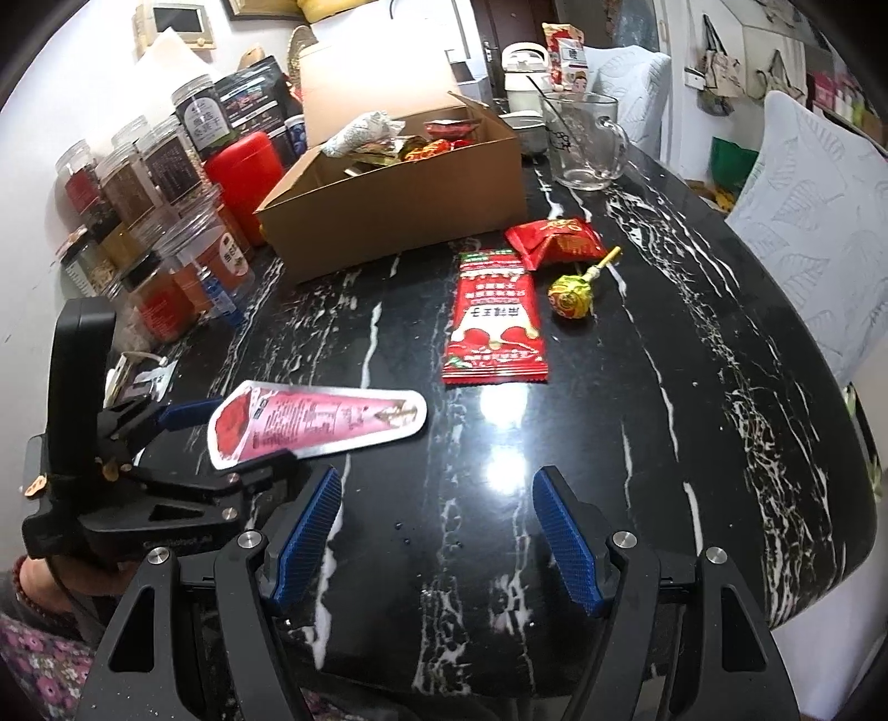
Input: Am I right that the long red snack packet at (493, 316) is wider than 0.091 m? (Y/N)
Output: N
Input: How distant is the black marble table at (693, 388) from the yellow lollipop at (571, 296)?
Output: approximately 0.095 m
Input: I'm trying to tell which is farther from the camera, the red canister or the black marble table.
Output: the red canister
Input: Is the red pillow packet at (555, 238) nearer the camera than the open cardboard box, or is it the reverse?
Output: the red pillow packet
